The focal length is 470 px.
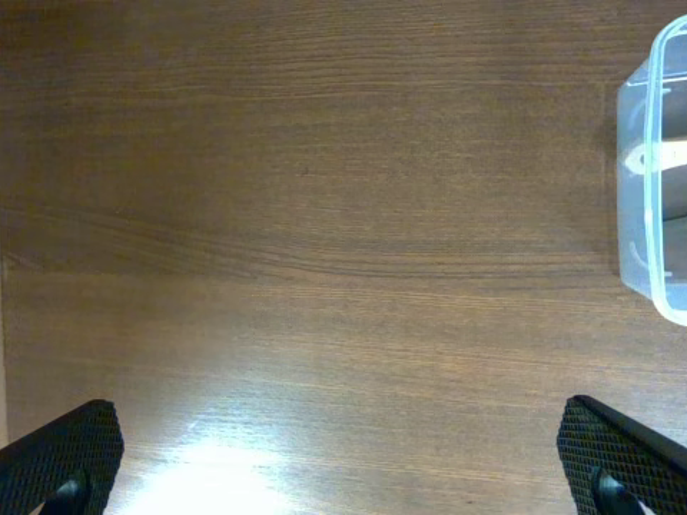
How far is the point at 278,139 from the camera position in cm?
44.0

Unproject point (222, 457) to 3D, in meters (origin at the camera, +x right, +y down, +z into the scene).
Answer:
(-0.125, 0.206, 0.476)

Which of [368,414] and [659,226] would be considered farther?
[368,414]

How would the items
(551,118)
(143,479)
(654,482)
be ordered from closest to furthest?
(654,482) < (551,118) < (143,479)

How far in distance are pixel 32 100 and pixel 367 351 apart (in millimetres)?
452

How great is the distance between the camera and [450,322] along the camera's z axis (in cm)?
41.1

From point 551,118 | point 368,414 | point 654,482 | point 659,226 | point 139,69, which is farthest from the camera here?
point 139,69

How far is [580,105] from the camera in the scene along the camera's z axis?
0.375 m

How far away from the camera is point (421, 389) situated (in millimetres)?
421

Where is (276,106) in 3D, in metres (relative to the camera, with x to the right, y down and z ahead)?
(-0.063, -0.142, 0.438)

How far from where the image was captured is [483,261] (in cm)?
40.1

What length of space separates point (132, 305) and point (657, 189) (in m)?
0.474

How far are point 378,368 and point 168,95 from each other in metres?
0.339

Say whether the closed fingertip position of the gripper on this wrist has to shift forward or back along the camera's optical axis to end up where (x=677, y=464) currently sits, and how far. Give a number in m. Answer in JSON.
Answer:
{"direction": "back", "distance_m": 0.030}

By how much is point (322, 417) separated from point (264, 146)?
26.5 centimetres

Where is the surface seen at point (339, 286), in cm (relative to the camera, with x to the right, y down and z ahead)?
(-0.3, 2.7, 43.4)

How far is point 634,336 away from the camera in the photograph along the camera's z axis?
0.376 metres

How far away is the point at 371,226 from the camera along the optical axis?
423 mm

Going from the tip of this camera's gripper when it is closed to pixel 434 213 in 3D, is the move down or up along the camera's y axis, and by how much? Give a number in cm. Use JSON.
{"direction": "up", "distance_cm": 7.3}

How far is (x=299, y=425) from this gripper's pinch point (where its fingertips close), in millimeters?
383

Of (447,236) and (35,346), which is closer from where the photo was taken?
(447,236)

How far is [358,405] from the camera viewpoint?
1.432 feet

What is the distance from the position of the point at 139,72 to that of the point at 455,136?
324 millimetres

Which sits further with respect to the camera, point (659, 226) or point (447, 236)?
point (447, 236)

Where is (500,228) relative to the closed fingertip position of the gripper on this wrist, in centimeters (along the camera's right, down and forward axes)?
(13.4, -5.9, 30.1)

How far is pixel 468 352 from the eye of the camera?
409 mm

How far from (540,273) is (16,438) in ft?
1.989
